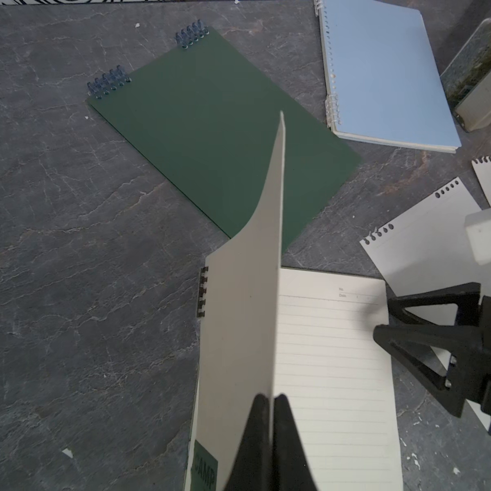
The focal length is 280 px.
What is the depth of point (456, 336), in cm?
19.9
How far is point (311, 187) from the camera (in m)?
0.318
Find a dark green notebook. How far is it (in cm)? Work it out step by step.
Pixel: (196, 109)
Opposite edges: (149, 63), (315, 215)
Span in pixels = sqrt((315 - 149)^2 + (215 - 63)^2) = 225 px
Actual span ≈ 26.3 cm
Distance from the camera = focal length * actual span / span in pixels = 280 * 26.3 / 225 = 32.7 cm
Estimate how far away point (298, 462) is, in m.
0.065
